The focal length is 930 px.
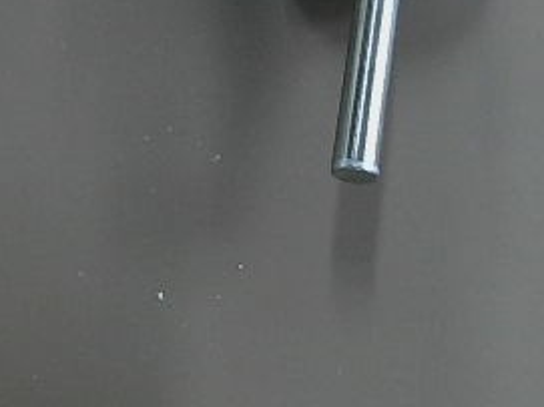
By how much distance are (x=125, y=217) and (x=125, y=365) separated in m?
0.065

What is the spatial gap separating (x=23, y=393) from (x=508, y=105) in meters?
0.247

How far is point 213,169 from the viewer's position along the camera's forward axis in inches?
16.24

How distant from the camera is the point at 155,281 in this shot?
1.328ft

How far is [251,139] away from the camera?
0.415 metres

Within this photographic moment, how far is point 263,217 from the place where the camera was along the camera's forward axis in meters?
0.409

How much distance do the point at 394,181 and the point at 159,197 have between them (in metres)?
0.104

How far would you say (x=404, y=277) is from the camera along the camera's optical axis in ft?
1.328

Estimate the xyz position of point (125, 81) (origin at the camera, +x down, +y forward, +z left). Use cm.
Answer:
(-5.6, 41.9, 6.7)

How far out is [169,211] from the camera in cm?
41.0

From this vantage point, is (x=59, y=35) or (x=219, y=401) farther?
(x=59, y=35)

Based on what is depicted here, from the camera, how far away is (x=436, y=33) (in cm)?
42.2

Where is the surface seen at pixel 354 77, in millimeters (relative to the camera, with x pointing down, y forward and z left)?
(-50, 366, -32)

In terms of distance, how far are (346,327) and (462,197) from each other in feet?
0.251

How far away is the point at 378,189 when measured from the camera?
41.1cm

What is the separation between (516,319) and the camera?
402 mm

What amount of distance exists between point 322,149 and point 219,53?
2.54 inches

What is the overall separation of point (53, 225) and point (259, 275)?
3.72 inches

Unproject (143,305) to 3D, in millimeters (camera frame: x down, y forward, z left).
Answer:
(45, 403, 56)
